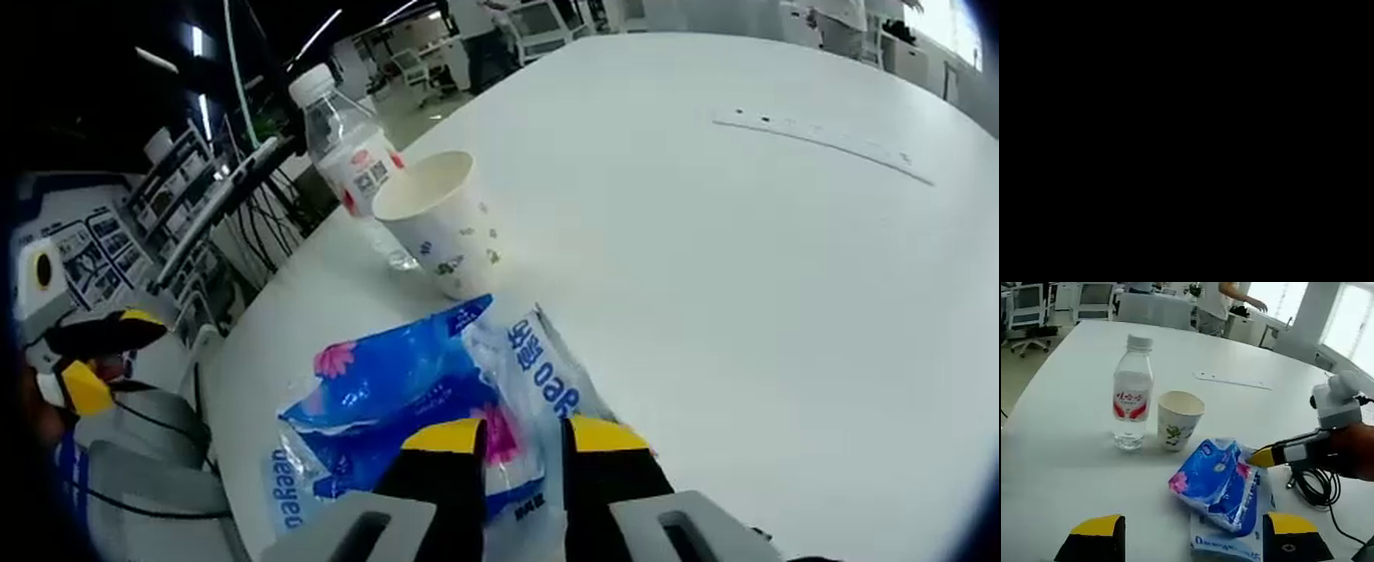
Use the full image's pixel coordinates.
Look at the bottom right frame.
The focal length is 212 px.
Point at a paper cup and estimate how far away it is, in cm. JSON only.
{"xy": [1178, 418], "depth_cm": 30.1}
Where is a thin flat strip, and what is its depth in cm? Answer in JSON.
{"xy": [1234, 380], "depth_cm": 67.0}
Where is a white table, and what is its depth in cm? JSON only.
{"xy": [1048, 477], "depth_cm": 23.5}
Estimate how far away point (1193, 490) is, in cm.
26.0
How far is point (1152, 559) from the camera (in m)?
0.201
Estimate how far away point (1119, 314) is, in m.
1.012
